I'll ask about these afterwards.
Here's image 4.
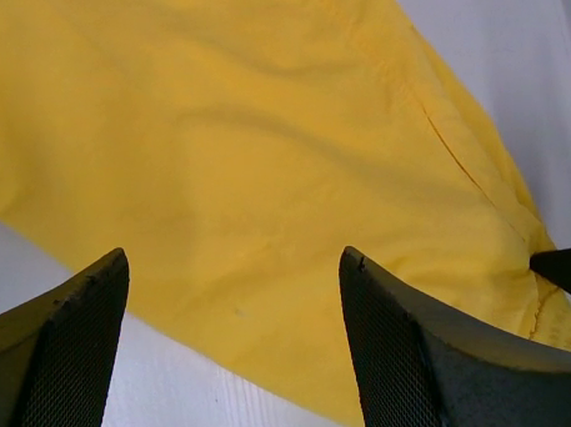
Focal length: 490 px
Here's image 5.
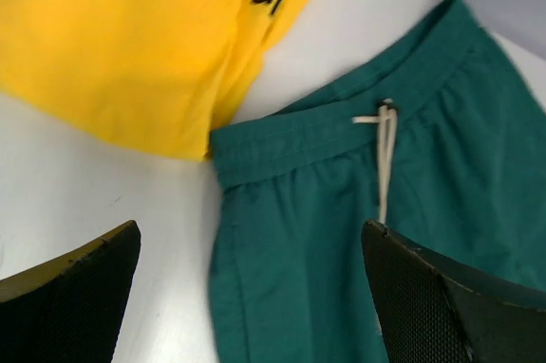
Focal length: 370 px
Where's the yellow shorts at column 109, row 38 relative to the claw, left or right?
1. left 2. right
1

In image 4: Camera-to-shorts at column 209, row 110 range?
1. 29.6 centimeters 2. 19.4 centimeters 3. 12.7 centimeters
1

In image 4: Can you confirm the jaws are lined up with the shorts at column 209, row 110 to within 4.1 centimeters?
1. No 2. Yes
1

